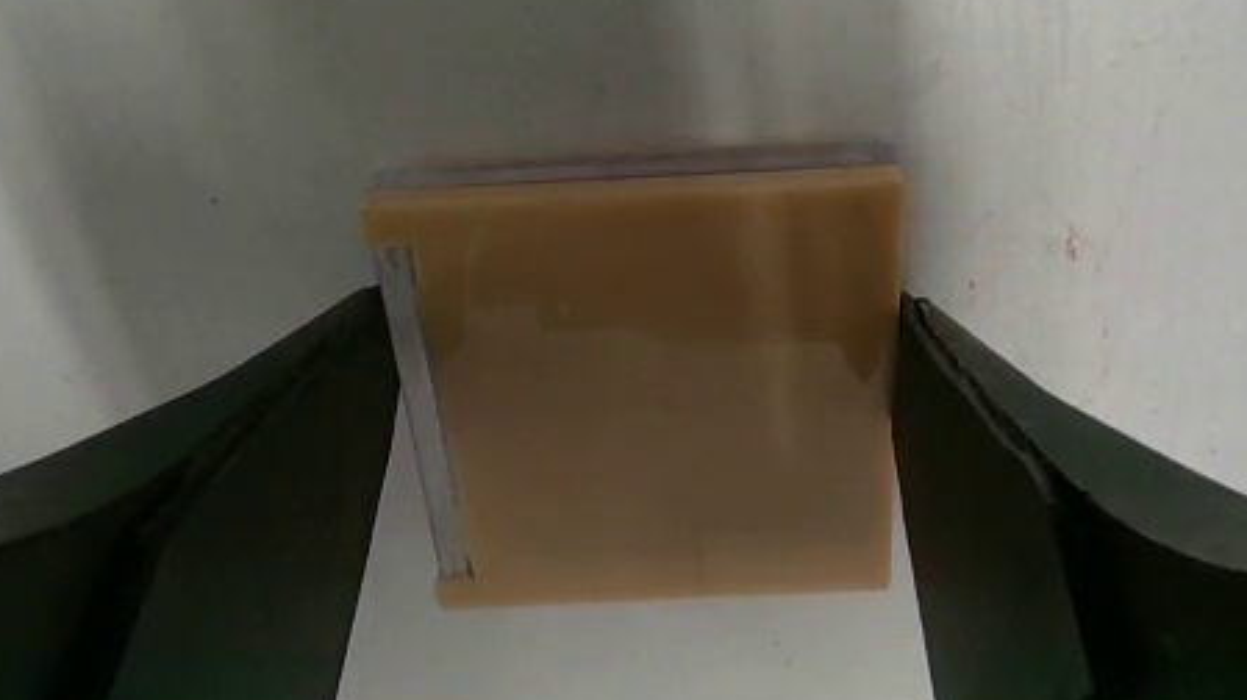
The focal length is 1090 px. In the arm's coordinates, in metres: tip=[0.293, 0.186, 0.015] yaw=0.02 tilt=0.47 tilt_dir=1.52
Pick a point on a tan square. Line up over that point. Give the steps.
Tan square: pixel (665, 351)
Where the gripper would land: (646, 320)
Offset right in the picture ≈ 0.002 m
Offset up in the picture ≈ 0.000 m
Picture right, in the arm's axes = (cos(yaw), sin(yaw)) = (cos(0.02), sin(0.02)) = (1.000, 0.020)
Picture up, in the arm's axes = (-sin(yaw), cos(yaw)) = (-0.020, 1.000)
Move = offset right · picture right + offset up · picture up = 0.002 · (1.000, 0.020) + 0.000 · (-0.020, 1.000) = (0.002, 0.000) m
Target = tip + move = (0.293, 0.186) + (0.002, 0.000) = (0.295, 0.186) m
Length of the move = √(0.002² + 0.000²) = 0.002 m
Already lined up (within 0.02 m)? 0.002 < 0.02, so yes
